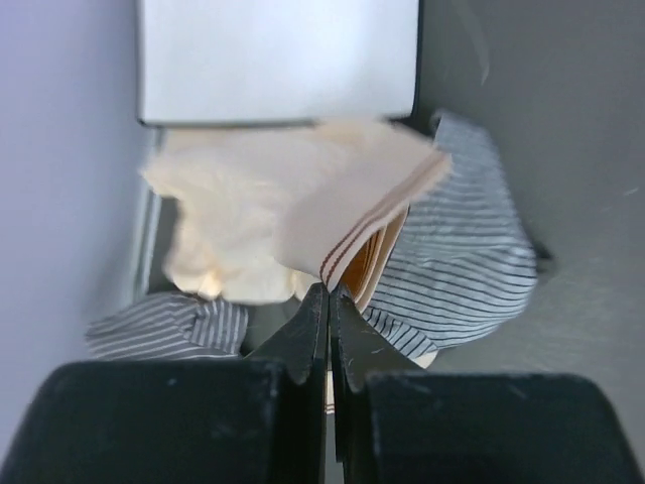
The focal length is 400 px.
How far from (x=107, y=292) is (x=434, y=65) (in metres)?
0.345

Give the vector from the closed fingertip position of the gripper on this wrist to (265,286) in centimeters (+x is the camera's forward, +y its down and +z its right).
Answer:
(15.1, 1.4, -4.8)

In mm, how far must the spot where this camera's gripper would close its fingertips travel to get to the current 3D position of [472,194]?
137

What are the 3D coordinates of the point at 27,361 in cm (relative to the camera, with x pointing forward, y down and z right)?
(33.2, 10.1, -25.6)

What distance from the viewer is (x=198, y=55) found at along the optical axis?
303 millimetres

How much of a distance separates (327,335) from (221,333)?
234 mm

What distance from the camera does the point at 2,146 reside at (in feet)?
0.858

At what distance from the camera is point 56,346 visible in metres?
0.357

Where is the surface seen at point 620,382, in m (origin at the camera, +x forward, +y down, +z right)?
(0.283, 0.102, 0.213)

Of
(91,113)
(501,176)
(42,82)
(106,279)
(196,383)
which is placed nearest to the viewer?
(196,383)

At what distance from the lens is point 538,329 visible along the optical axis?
290 millimetres

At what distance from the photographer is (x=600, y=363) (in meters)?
0.284

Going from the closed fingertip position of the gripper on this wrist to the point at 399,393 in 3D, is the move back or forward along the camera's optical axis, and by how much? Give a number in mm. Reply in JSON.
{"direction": "back", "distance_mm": 117}

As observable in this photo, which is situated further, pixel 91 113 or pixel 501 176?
pixel 91 113

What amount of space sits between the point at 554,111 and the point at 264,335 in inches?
10.93

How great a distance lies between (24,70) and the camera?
0.261 metres

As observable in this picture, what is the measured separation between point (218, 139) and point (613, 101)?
0.904 ft

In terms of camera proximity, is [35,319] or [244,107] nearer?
[244,107]

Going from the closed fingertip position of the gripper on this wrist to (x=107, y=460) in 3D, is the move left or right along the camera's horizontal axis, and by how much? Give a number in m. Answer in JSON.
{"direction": "left", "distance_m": 0.018}

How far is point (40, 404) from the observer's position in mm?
33

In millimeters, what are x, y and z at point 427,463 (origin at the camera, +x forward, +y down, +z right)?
(29, 16, 7)

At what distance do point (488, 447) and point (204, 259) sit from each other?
29.2 cm

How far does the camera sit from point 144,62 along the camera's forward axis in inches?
12.29

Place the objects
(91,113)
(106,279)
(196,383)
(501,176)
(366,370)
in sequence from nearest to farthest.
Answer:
(196,383) < (366,370) < (501,176) < (91,113) < (106,279)

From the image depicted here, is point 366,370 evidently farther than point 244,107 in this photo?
No

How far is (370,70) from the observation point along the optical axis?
0.892 feet

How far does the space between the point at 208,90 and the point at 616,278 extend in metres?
0.330
